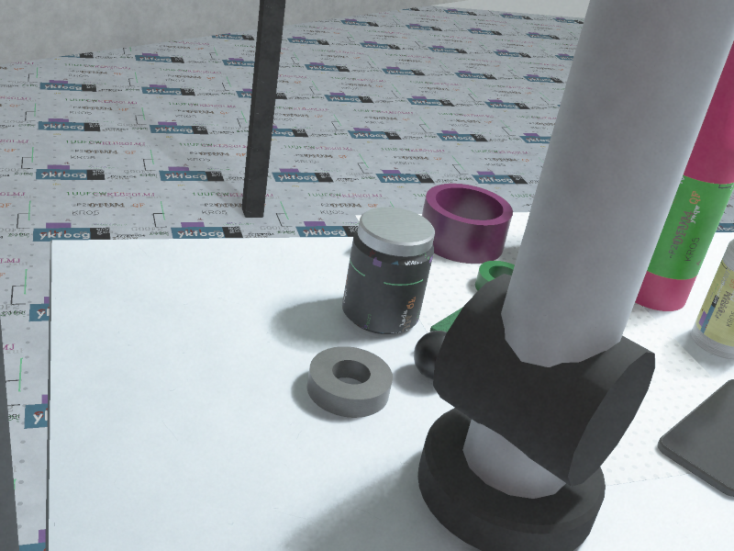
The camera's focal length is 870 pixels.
distance camera the jar at (388,270)
75.6 cm
Quick one: depth of pixel (498,394)?
55.6 cm
i need the depth for pixel (617,208)
48.1 cm
How far is the jar at (388,270) from pixel (617,208)?
30.2 cm
Straight-line distance, pixel (685,43) to pixel (462,219)?
49.0 cm
Which is the closer of the two, pixel (685,43) or pixel (351,293)?
pixel (685,43)
how far away is pixel (70,215) from the camera in this shot
256.8 cm
Tell me the distance from the viewpoint to pixel (462,219).
91.6 cm
